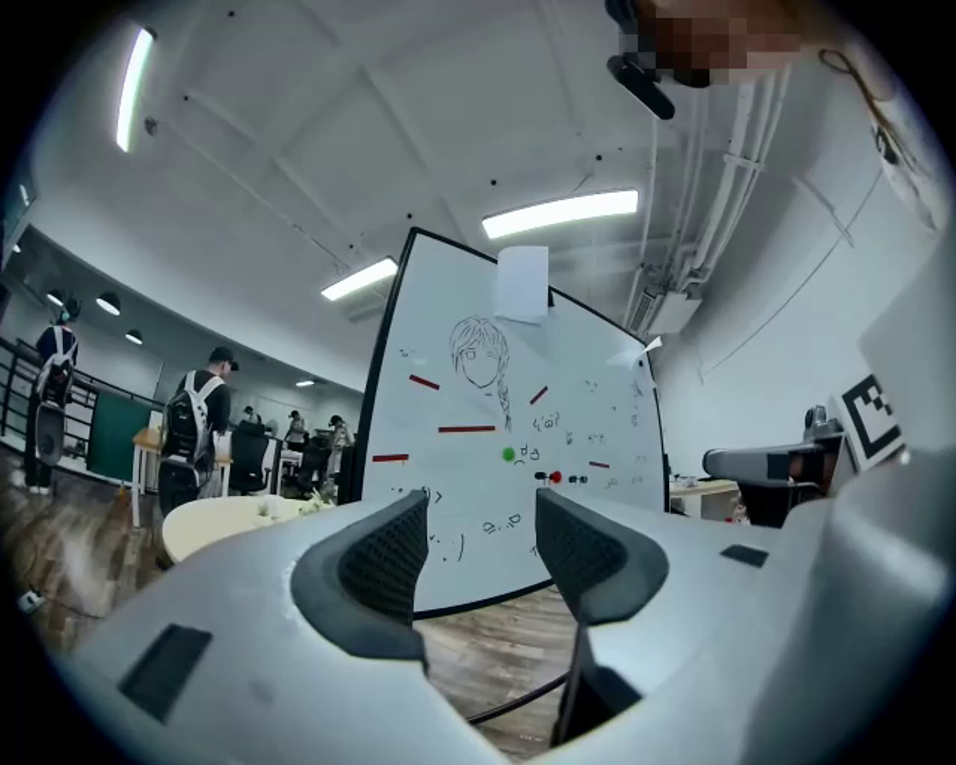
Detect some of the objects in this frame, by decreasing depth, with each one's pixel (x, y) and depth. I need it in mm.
1. black office chair: [311, 472]; 2721 mm
2. fluorescent ceiling light: [386, 268]; 2044 mm
3. fluorescent ceiling light: [599, 205]; 1290 mm
4. whiteboard: [477, 410]; 481 mm

